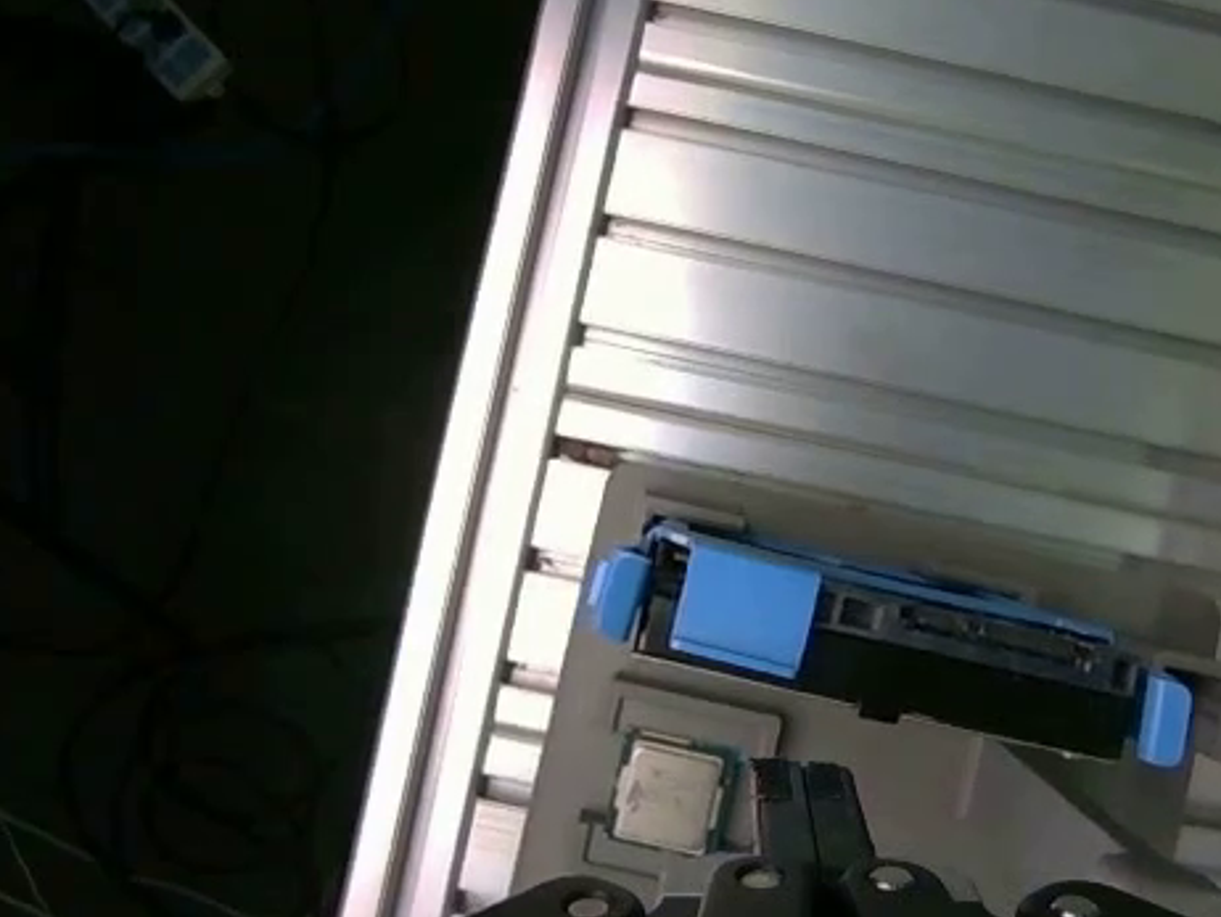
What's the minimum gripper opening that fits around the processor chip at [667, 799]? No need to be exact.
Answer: ~3 cm.
